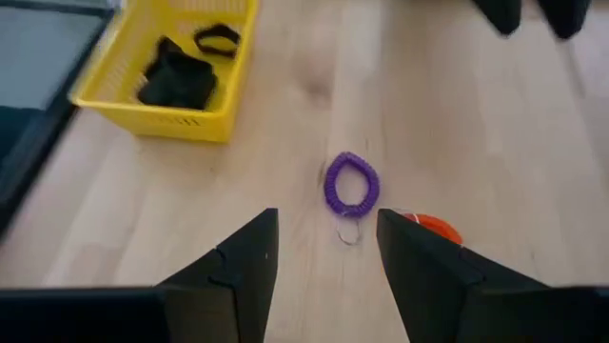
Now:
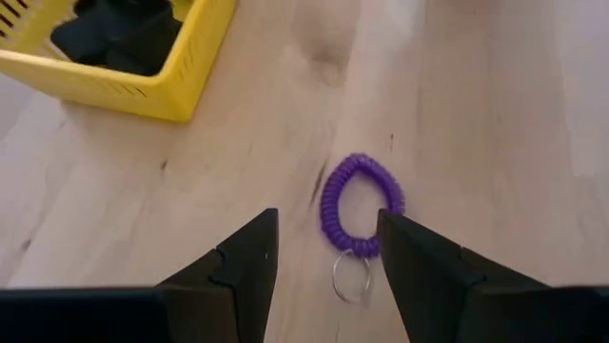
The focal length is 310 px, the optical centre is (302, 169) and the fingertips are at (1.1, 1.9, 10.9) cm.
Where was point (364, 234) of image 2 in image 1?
[354, 202]
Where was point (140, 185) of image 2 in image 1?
[199, 188]
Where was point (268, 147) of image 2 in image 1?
[284, 154]
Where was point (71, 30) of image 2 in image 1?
[148, 87]
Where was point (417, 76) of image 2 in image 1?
[380, 98]
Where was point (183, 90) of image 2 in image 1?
[229, 120]
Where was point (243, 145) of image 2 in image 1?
[266, 154]
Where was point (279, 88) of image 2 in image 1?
[286, 113]
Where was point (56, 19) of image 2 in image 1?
[134, 82]
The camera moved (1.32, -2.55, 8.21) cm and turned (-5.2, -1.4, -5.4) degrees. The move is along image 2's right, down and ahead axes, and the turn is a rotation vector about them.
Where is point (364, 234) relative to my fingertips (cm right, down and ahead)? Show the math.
Match in image 1: (354, 202)
Lens distortion: small
Without the rotation = (354, 202) rotated by (5.2, 1.4, 5.4) degrees = (359, 179)
Parallax in y = 179 - 234 = -55 px
Pixels from centre = 179 - 169 = 10 px
Depth = (focal length · move down - pixels from centre · move ahead) / parallax = (310 · (-2.55) - 10 · 8.21) / (-55) = (-790.5 - 82.1) / (-55) = -872.6 / (-55) = 15.9 cm
Right of the camera = (x - centre x) · depth / focal length = (364 - 302) · 15.9 / 310 = 3.2 cm
Down from the camera = (y - centre y) · depth / focal length = (234 - 169) · 15.9 / 310 = 3.3 cm
Offset = (right, down, depth) - fingertips = (3.2, 3.3, 15.9) - (1.1, 1.9, 10.9) = (2.1, 1.4, 5.0) cm
Between the fingers? no
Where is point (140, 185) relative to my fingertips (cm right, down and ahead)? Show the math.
Match in image 1: (199, 188)
Lens distortion: small
Without the rotation = (199, 188) rotated by (5.2, 1.4, 5.4) degrees = (207, 150)
Parallax in x = 207 - 140 = 67 px
Pixels from centre = 207 - 302 = -95 px
Depth = (focal length · move right - pixels from centre · move ahead) / parallax = (310 · 1.32 - (-95) · 8.21) / 67 = (409.2 - (-779.95)) / 67 = 1189.15 / 67 = 17.7 cm
Right of the camera = (x - centre x) · depth / focal length = (140 - 302) · 17.7 / 310 = -9.2 cm
Down from the camera = (y - centre y) · depth / focal length = (185 - 169) · 17.7 / 310 = 0.9 cm
Offset = (right, down, depth) - fingertips = (-9.2, 0.9, 17.7) - (1.1, 1.9, 10.9) = (-10.3, -1.0, 6.8) cm
Between the fingers? no
